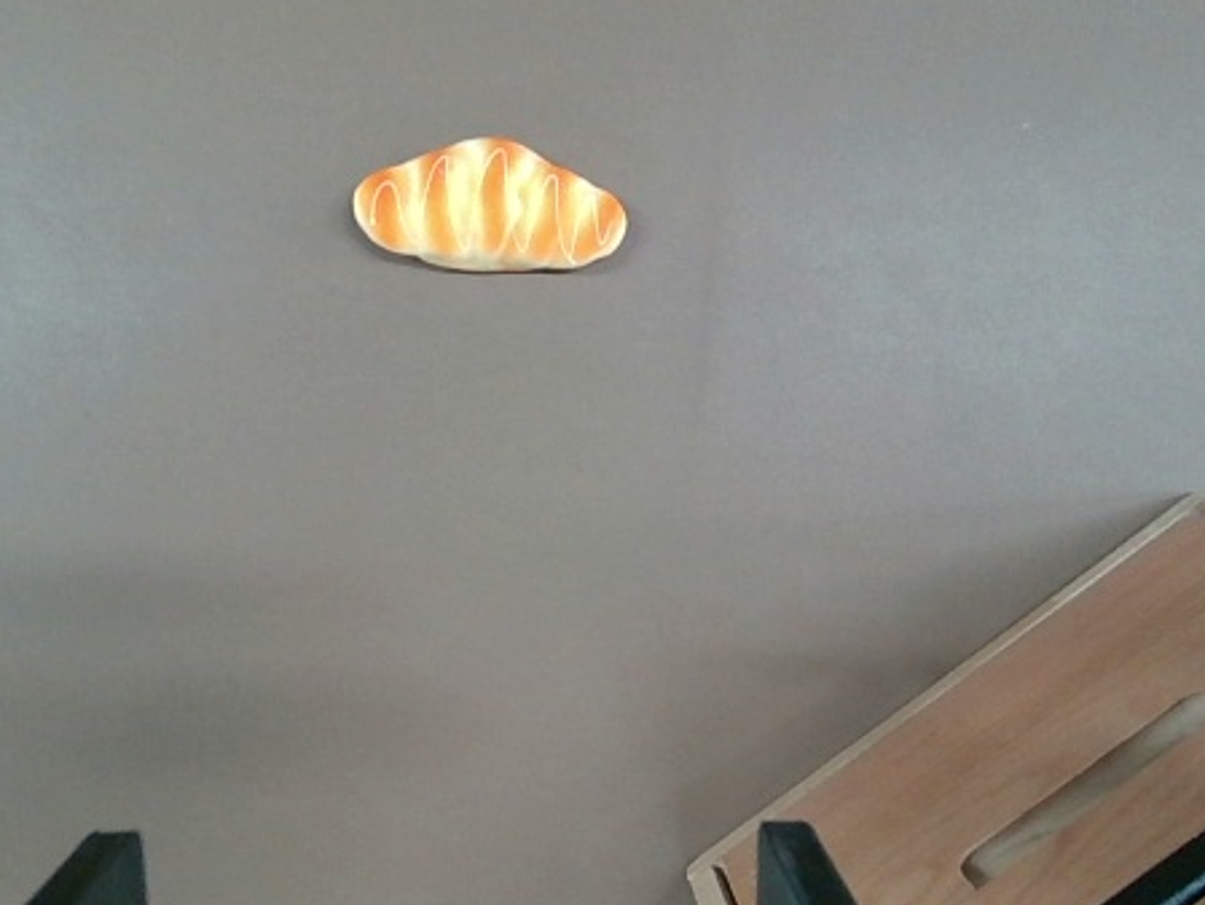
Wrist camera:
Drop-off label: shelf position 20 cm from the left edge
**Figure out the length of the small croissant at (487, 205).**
It's about 129 millimetres long.

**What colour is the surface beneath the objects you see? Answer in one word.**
Grey

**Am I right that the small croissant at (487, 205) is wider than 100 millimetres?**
No.

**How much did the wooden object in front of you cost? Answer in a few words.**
Can't tell from the photo

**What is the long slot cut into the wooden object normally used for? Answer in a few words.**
Gripping it by hand

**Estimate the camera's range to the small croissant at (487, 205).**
Approximately 498 millimetres.

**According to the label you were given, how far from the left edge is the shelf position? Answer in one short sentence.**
The label says it is 20 cm from the left edge.

